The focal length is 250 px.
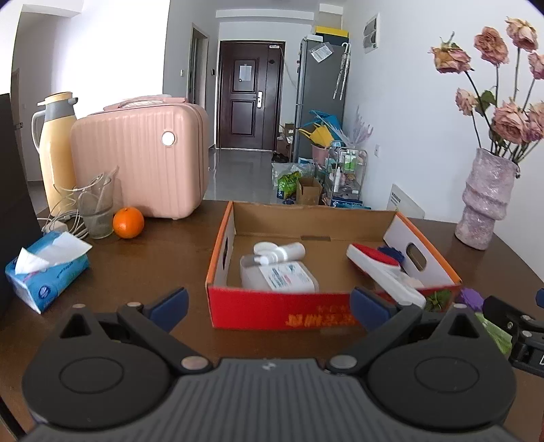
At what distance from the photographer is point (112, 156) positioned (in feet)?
1.404

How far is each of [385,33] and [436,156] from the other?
1200 mm

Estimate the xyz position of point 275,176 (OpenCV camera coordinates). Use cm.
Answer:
(5.8, -55.9, 279.3)

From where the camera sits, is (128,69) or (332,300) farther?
(128,69)

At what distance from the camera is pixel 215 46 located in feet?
11.817

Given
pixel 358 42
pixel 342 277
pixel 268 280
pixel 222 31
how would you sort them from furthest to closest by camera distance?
pixel 222 31 → pixel 358 42 → pixel 342 277 → pixel 268 280

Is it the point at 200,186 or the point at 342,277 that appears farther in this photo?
the point at 200,186

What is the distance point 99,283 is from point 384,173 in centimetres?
173.4

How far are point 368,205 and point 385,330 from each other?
195.9cm

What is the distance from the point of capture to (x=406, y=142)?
1295 mm

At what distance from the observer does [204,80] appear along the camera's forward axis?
3.486 meters

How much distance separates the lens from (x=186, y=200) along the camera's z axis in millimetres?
484

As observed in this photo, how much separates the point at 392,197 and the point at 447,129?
613 mm

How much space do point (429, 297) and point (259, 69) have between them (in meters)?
4.749

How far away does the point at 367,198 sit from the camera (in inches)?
75.23

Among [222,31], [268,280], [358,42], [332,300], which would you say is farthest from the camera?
[222,31]

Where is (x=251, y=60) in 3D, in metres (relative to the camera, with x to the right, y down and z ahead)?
(-0.330, -3.013, 3.898)

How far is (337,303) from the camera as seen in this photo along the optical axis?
0.263m

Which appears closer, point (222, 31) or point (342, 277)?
point (342, 277)

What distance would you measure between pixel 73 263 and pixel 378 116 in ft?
6.641

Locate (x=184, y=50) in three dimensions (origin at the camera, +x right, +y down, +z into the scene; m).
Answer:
(-1.083, -2.230, 2.522)

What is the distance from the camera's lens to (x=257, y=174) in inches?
133.87

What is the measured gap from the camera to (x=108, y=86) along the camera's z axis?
2138 millimetres
